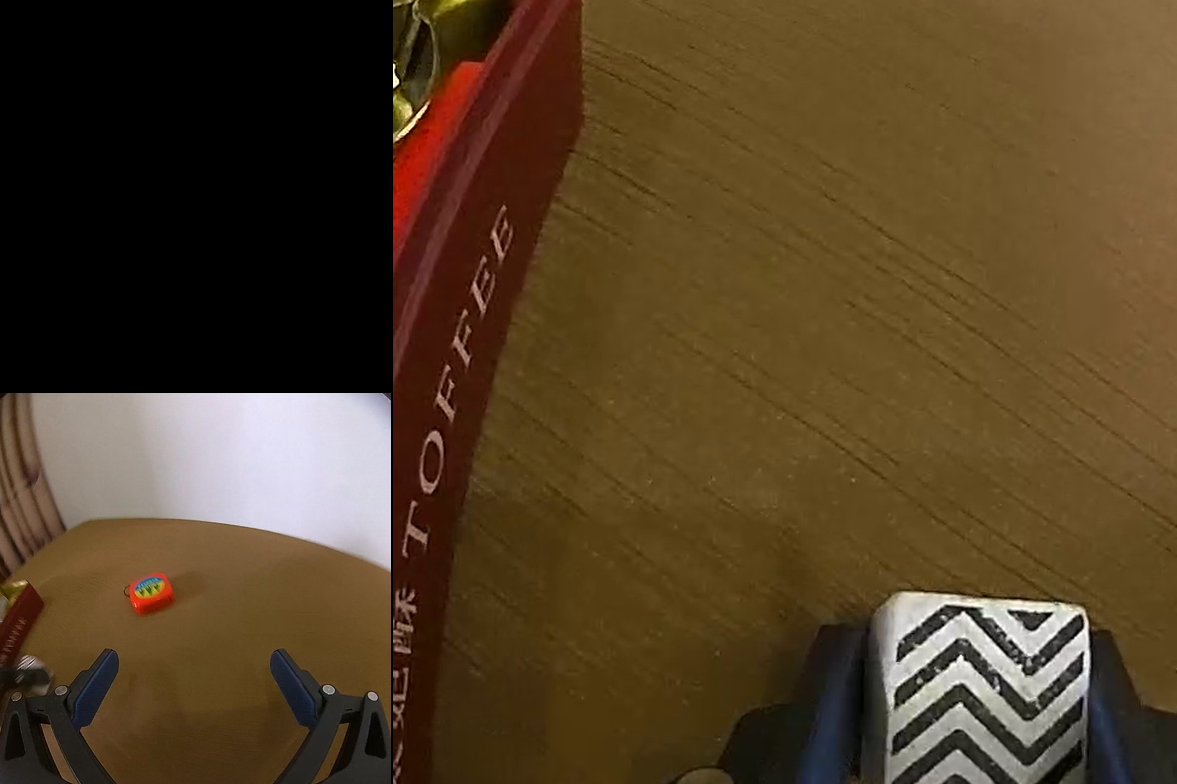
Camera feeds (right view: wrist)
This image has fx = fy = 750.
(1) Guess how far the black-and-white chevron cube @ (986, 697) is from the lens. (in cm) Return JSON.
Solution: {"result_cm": 9}
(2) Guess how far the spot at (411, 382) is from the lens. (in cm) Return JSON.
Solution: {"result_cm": 10}
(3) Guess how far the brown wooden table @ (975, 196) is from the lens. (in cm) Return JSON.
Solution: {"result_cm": 17}
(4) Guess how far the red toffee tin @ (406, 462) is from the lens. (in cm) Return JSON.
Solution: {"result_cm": 10}
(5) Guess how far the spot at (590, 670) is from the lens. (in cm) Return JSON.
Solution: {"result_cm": 12}
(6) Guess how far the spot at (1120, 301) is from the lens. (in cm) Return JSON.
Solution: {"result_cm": 16}
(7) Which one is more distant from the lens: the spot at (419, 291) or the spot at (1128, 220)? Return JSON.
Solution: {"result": "spot at (1128, 220)"}
